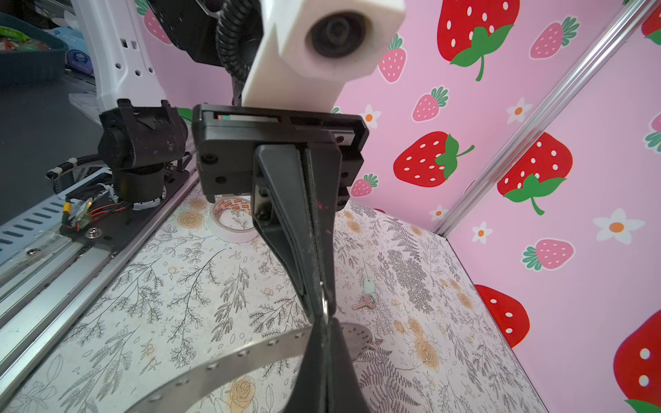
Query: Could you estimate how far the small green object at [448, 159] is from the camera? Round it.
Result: Around 0.69 m.
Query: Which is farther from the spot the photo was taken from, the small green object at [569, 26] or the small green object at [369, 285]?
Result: The small green object at [569, 26].
